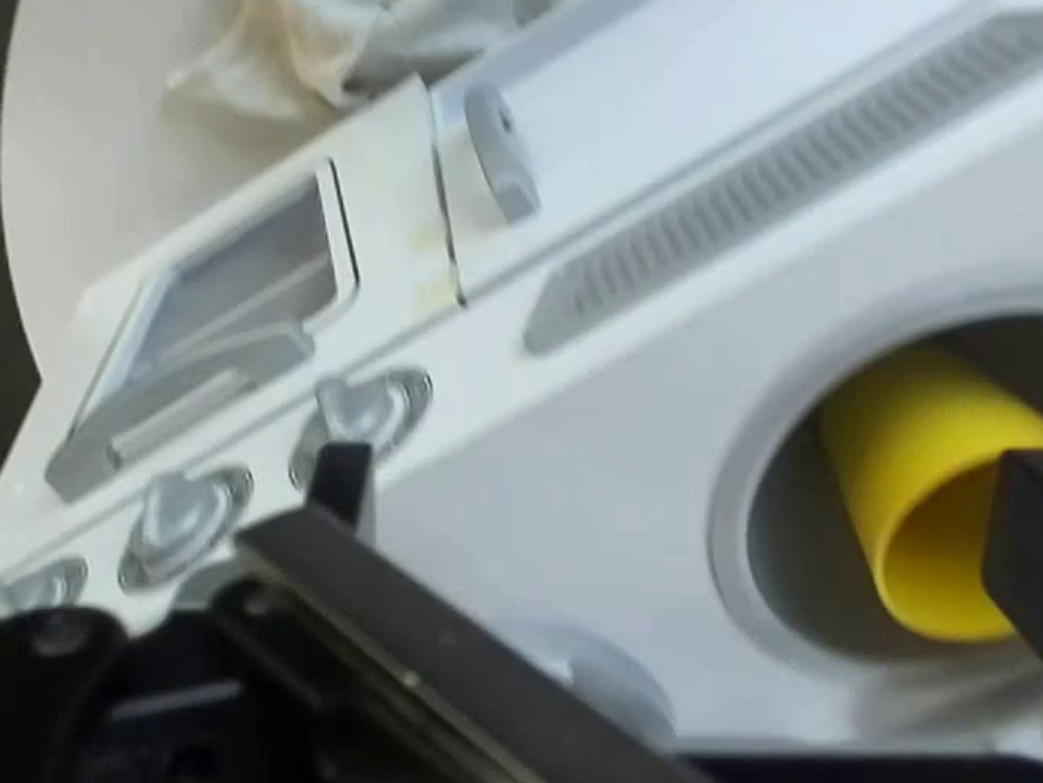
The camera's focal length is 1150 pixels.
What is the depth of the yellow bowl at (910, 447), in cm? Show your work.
Real span ≈ 6.9 cm
Edge pixels: (868, 574), (1024, 401)
Apparent span = √((1024 − 868)² + (574 − 401)²) = 233 px
Distance from the camera = focal length × real span ÷ apparent span = 1150 × 6.9 ÷ 233 = 34.1 cm
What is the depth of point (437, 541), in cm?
35.6
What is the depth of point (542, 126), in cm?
49.7
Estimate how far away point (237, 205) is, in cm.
67.4
